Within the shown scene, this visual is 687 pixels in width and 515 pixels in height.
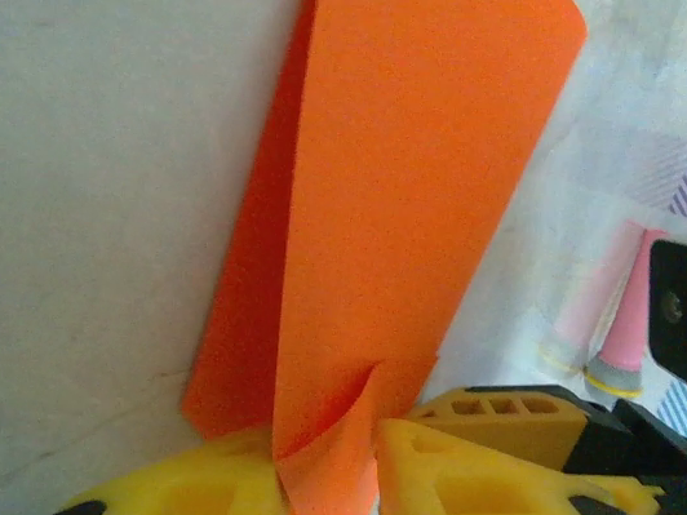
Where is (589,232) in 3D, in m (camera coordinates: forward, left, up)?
(0.279, -0.134, 0.013)

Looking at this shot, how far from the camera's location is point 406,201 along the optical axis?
108 mm

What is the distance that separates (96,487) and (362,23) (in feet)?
0.254

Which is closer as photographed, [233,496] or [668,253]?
[233,496]

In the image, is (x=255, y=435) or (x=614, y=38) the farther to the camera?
(x=614, y=38)

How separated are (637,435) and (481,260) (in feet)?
0.245

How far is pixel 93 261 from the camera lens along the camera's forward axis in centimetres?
6.0

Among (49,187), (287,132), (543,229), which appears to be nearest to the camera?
(49,187)

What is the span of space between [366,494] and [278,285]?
0.083 m

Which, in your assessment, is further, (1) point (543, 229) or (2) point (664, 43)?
(2) point (664, 43)

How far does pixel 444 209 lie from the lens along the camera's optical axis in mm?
124

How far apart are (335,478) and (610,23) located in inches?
6.62

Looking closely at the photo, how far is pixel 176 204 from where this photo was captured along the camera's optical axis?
0.216ft

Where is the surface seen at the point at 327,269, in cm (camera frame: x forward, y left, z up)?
(9.5, 0.3, -0.2)

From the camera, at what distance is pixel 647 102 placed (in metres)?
0.265

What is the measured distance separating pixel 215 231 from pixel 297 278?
0.020 meters

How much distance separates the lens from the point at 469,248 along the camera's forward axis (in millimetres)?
146

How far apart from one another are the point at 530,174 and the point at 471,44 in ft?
0.247

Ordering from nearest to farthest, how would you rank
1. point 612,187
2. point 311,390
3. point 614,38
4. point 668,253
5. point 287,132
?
point 287,132, point 311,390, point 668,253, point 614,38, point 612,187

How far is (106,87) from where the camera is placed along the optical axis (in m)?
0.053

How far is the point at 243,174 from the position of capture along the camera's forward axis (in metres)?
0.073

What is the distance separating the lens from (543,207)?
193 mm

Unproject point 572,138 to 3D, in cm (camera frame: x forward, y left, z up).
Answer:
(18.9, -8.5, 4.4)
